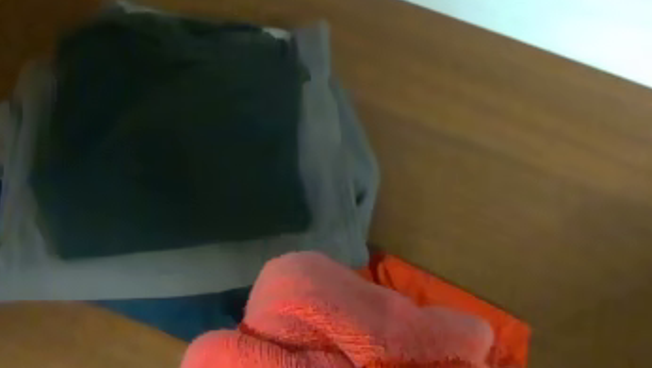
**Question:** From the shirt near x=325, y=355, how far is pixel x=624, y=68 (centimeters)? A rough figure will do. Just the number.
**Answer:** 64

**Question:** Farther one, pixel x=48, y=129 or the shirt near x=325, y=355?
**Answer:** pixel x=48, y=129

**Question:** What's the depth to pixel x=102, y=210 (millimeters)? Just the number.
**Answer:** 436

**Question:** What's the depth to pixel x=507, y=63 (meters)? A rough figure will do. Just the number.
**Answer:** 0.64

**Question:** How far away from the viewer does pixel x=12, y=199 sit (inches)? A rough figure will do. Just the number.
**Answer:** 18

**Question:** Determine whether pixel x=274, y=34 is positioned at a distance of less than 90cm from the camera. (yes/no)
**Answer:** yes

